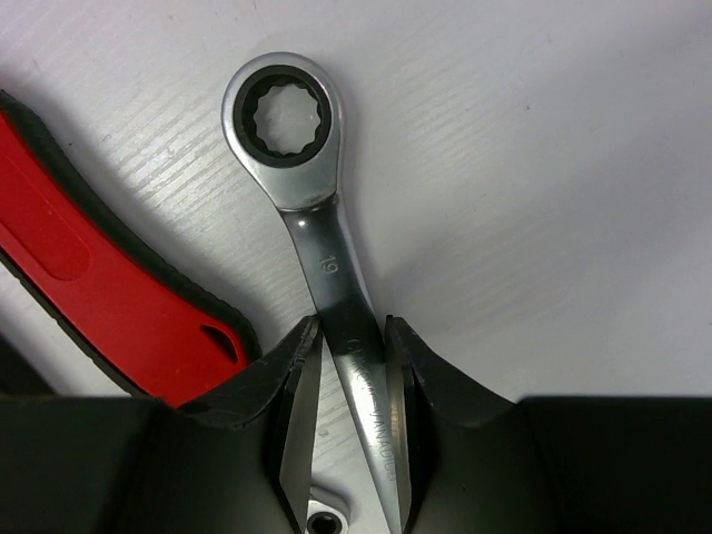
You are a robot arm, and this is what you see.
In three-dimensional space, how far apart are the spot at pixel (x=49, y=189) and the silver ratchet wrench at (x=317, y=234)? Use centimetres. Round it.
Around 8 centimetres.
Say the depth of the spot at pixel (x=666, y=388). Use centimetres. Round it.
Maybe 15 centimetres.
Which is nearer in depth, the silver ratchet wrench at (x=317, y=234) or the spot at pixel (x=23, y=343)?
Closer: the silver ratchet wrench at (x=317, y=234)
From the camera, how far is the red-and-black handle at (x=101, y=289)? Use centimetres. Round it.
Around 13 centimetres.
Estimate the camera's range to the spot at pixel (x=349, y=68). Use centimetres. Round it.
Roughly 13 centimetres.
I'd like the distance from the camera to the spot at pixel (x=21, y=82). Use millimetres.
Somewhere near 131 millimetres.
